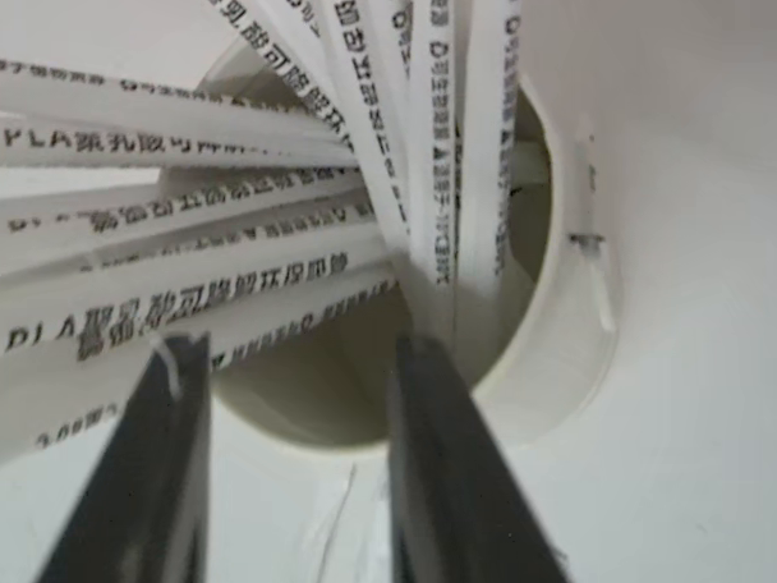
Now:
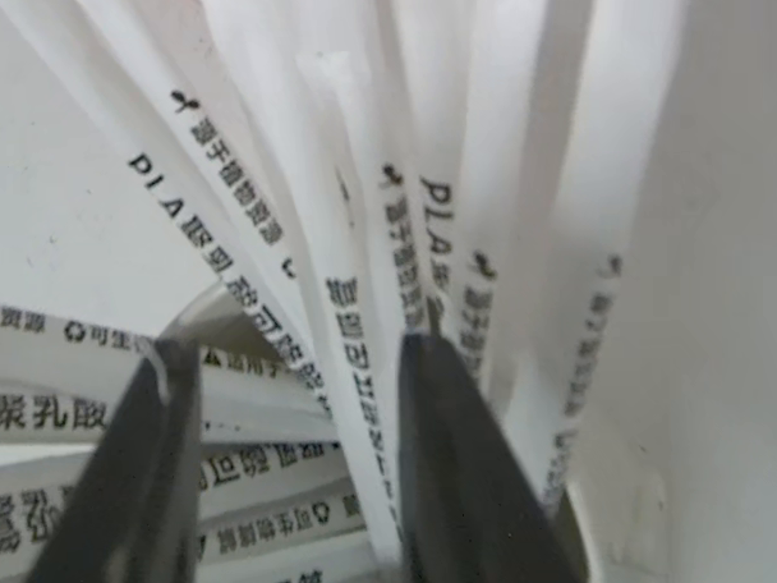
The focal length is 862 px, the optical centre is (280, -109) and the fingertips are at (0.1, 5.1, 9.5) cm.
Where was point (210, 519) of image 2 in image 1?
[255, 215]
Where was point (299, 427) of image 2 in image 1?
[313, 153]
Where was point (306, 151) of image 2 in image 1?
out of view
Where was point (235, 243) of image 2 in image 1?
out of view
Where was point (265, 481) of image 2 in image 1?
[292, 191]
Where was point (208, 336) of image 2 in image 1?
[232, 89]
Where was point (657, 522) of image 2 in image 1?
[599, 212]
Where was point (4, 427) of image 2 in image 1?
[88, 150]
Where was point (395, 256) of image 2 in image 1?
out of view
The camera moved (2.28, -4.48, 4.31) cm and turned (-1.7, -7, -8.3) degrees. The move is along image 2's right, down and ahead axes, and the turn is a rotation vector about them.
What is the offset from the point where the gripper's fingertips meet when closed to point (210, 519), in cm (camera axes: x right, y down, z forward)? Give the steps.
Match in image 1: (255, 215)
Lens distortion: small
Without the rotation = (255, 215) rotated by (1.7, 7, 8.3) degrees = (316, 187)
Parallax in y = 187 - 519 = -332 px
Pixels from centre = 187 - (-109) = 296 px
Depth = (focal length × move down - pixels from centre × move ahead) / parallax = (862 × (-4.48) - 296 × 4.31) / (-332) = (-3861.76 - 1275.76) / (-332) = -5137.52 / (-332) = 15.5 cm
Right of the camera ≈ -1.3 cm
Down from the camera ≈ 10.6 cm
From the fingertips = (right, down, depth) - fingertips = (-1.3, 10.6, 15.5) - (0.1, 5.1, 9.5) = (-1.4, 5.5, 6.0) cm
Between the fingers? no
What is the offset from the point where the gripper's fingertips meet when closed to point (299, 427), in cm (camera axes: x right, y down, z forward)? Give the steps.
Match in image 1: (313, 153)
Lens distortion: small
Without the rotation = (313, 153) rotated by (1.7, 7, 8.3) degrees = (382, 137)
Parallax in y = 137 - 427 = -290 px
Pixels from centre = 137 - (-109) = 246 px
Depth = (focal length × move down - pixels from centre × move ahead) / parallax = (862 × (-4.48) - 246 × 4.31) / (-290) = (-3861.76 - 1060.26) / (-290) = -4922.02 / (-290) = 17.0 cm
Right of the camera ≈ 0.4 cm
Down from the camera ≈ 9.9 cm
From the fingertips = (right, down, depth) - fingertips = (0.4, 9.9, 17.0) - (0.1, 5.1, 9.5) = (0.3, 4.8, 7.5) cm
Between the fingers? no
